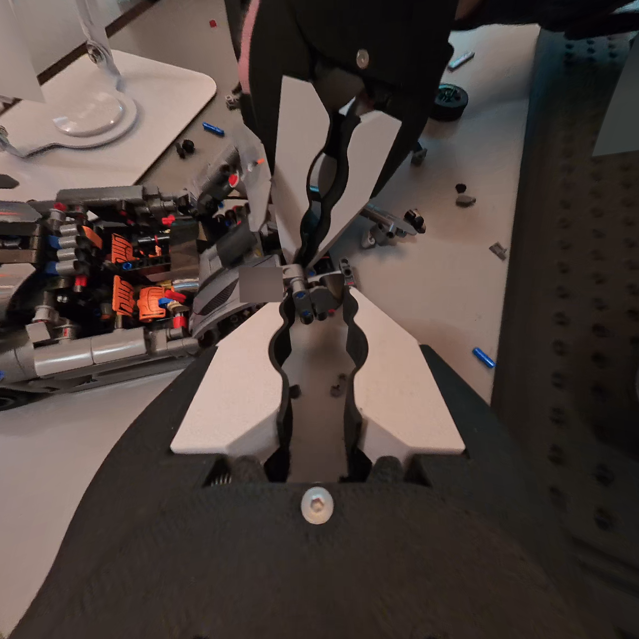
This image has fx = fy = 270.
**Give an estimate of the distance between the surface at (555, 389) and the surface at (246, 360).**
7.3 in.

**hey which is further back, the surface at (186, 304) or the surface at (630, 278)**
The surface at (630, 278).

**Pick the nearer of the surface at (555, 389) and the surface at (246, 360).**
The surface at (246, 360).

